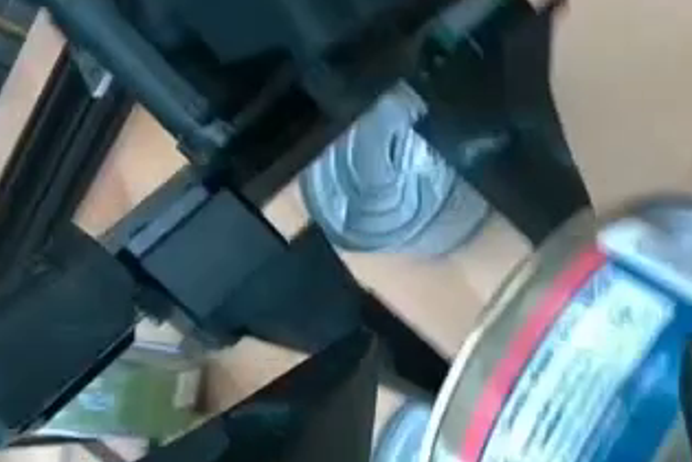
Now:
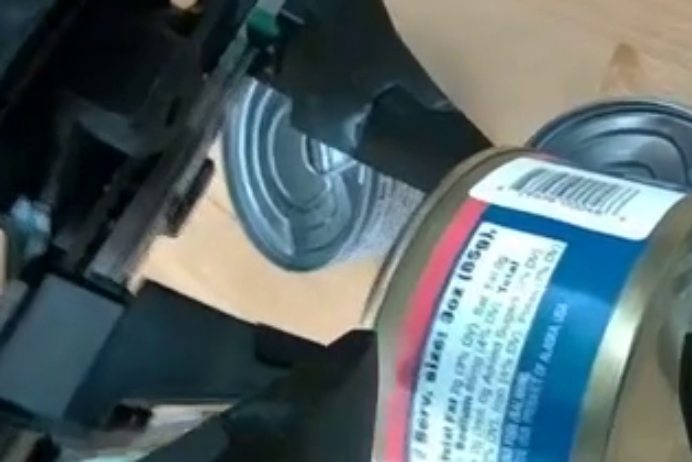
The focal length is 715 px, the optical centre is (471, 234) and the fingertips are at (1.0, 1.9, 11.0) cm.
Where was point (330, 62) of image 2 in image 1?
[489, 91]
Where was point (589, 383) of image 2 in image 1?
[665, 437]
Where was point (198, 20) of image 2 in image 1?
[418, 23]
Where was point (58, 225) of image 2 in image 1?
[234, 148]
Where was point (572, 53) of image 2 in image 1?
[660, 142]
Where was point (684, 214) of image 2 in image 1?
out of view
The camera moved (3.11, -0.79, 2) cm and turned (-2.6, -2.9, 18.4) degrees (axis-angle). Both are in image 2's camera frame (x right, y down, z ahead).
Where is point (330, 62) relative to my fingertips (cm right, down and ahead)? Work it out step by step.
In image 1: (489, 91)
Lens distortion: small
Without the rotation = (489, 91) rotated by (2.6, 2.9, -18.4) degrees = (473, 53)
Disparity in x = 473 - 330 = 143 px
Pixels from centre = 473 - 471 = 2 px
Depth = (focal length * move right - pixels from centre * move ahead) / disparity = (715 * 3.11 - 2 * 2) / 143 = (2223.65 - 4) / 143 = 2219.65 / 143 = 15.5 cm
Right of the camera = (x - centre x) * depth / focal length = (330 - 471) * 15.5 / 715 = -3.1 cm
Down from the camera = (y - centre y) * depth / focal length = (62 - 234) * 15.5 / 715 = -3.7 cm
From the fingertips = (right, down, depth) - fingertips = (-3.1, -3.7, 15.5) - (1.0, 1.9, 11.0) = (-4.1, -5.6, 4.5) cm
If I closed now, would that point be between the fingertips? no
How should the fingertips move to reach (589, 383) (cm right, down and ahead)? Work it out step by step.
In image 1: (665, 437)
Lens distortion: small
Without the rotation = (665, 437) rotated by (2.6, 2.9, -18.4) degrees = (752, 329)
Disparity in x = 752 - 589 = 163 px
Pixels from centre = 752 - 471 = 281 px
Depth = (focal length * move right - pixels from centre * move ahead) / disparity = (715 * 3.11 - 281 * 2) / 163 = (2223.65 - 562) / 163 = 1661.65 / 163 = 10.2 cm
Right of the camera = (x - centre x) * depth / focal length = (589 - 471) * 10.2 / 715 = 1.7 cm
Down from the camera = (y - centre y) * depth / focal length = (383 - 234) * 10.2 / 715 = 2.1 cm
From the fingertips = (right, down, depth) - fingertips = (1.7, 2.1, 10.2) - (1.0, 1.9, 11.0) = (0.7, 0.2, -0.8) cm
If I closed now, would that point be between the fingertips? yes
